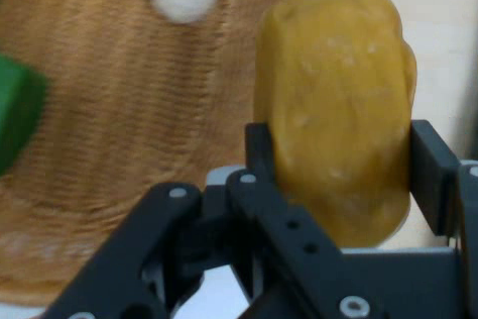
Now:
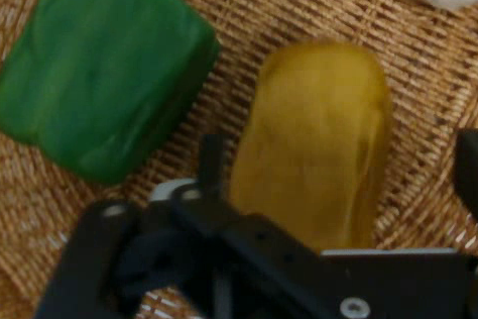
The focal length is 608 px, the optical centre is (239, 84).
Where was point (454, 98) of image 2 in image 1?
[206, 79]
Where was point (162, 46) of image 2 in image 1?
out of view
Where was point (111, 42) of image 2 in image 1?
out of view
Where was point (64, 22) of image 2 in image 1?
out of view
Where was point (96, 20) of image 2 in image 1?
out of view
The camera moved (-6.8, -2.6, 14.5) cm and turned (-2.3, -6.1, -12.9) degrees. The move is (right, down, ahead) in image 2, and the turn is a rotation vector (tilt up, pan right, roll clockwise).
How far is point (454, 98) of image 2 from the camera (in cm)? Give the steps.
Match in image 1: (206, 79)
Lens distortion: small
With the camera's turn undone = (206, 79) rotated by (2.3, 6.1, 12.9) degrees = (275, 55)
Shift in x = 275 - 454 = -179 px
Pixels from centre = 275 - 239 = 36 px
Depth = (focal length × move right - pixels from centre × move ahead) / shift = (608 × (-6.8) - 36 × 14.5) / (-179) = (-4134.4 - 522) / (-179) = -4656.4 / (-179) = 26.0 cm
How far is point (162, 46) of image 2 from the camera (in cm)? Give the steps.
Match in image 1: out of view, so can't triangulate
Estimated depth ≈ 21.5 cm
